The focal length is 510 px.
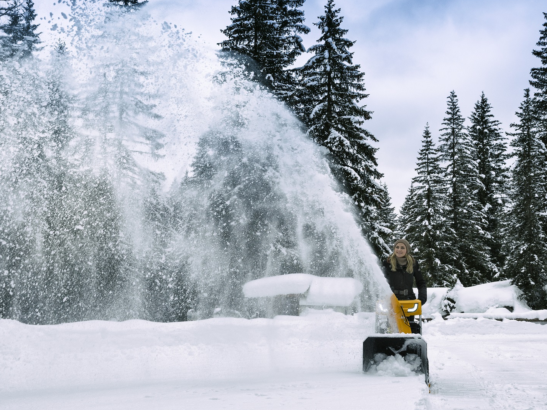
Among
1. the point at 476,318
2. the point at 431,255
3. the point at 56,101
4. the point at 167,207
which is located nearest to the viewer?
the point at 56,101

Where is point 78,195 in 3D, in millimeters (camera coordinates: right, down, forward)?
(-7032, -334, 18857)

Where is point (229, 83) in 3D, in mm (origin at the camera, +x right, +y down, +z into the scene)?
(-1873, -5234, 22577)

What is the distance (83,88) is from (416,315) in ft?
48.6

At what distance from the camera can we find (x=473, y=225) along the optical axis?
4037 centimetres

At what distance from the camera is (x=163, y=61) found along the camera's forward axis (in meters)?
18.1

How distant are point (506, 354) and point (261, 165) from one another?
447 inches

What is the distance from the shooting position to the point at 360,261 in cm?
1894

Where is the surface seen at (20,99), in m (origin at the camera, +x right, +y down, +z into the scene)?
(-7.65, -3.18, 16.04)

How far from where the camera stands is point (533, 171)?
108 feet

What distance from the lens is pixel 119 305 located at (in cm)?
1957

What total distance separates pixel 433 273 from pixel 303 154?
2111 centimetres

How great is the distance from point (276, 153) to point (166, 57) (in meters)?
5.28

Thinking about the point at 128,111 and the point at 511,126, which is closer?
the point at 128,111

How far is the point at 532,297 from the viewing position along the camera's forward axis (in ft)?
94.0

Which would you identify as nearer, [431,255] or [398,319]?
[398,319]

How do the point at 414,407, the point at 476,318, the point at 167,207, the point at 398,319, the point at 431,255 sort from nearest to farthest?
the point at 414,407
the point at 398,319
the point at 167,207
the point at 476,318
the point at 431,255

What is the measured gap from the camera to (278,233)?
22009 millimetres

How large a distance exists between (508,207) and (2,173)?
40.6m

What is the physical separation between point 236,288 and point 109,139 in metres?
8.03

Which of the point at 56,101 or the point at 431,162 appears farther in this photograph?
the point at 431,162

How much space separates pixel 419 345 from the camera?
6906mm

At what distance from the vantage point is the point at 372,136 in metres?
26.4
